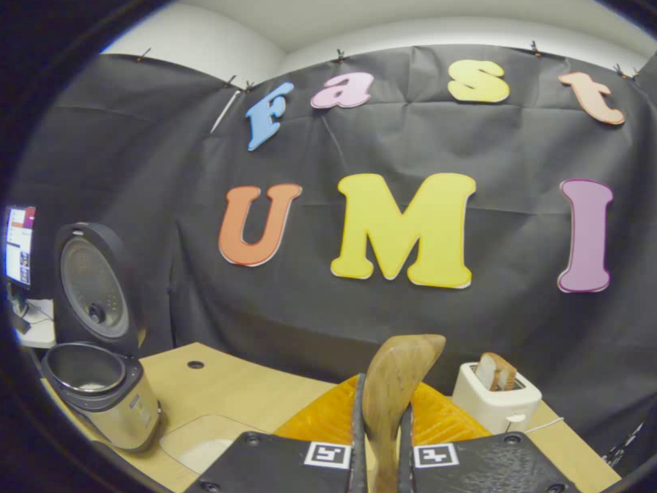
* **sensor-to-surface at (280, 166) distance (cm):** 84.5
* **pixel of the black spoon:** Black spoon not found
* **can see the wooden spoon:** Yep
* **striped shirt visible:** Nope
* **depth reading for the surface at (379, 330) (cm):** 59.5
